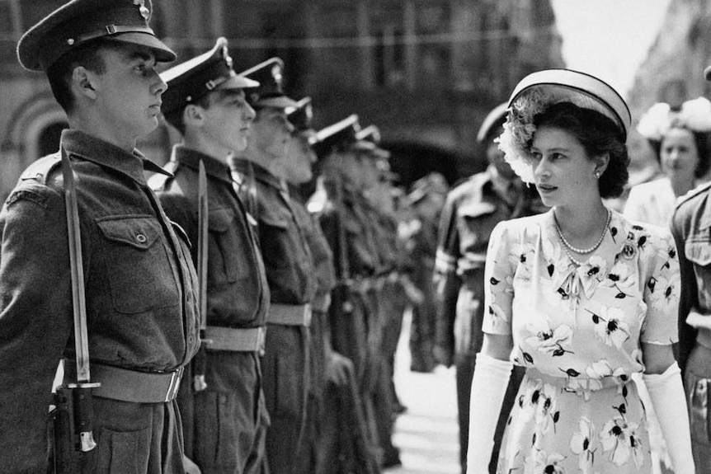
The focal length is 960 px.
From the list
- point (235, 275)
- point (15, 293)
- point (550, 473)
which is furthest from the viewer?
point (235, 275)

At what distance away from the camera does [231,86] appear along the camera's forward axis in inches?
165

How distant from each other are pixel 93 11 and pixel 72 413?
1.17 m

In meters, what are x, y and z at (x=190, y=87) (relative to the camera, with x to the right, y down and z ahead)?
(-0.71, -0.65, 4.16)

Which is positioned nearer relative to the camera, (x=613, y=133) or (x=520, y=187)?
(x=613, y=133)

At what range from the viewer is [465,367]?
5898 mm

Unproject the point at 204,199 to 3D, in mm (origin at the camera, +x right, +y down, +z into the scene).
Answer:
(-603, -148, 3838)

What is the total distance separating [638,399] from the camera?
3.05 m

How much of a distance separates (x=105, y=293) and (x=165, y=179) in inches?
53.2

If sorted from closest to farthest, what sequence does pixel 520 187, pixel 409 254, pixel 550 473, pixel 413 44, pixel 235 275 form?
1. pixel 550 473
2. pixel 235 275
3. pixel 520 187
4. pixel 409 254
5. pixel 413 44

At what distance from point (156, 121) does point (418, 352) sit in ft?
27.9

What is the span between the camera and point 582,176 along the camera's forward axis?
3105mm

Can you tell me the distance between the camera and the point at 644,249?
3043 mm

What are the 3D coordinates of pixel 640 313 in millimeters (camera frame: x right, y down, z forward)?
(879, 237, 2971)

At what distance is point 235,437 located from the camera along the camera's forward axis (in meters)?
3.75

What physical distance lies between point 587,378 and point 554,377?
0.11 m

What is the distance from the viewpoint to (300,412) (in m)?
4.64

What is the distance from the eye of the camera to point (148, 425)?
9.01ft

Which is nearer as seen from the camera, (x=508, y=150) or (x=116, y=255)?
(x=116, y=255)

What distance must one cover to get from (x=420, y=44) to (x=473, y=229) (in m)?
22.4

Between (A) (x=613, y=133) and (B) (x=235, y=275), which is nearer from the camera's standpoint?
(A) (x=613, y=133)

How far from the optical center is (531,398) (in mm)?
3070

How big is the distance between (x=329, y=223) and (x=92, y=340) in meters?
4.15
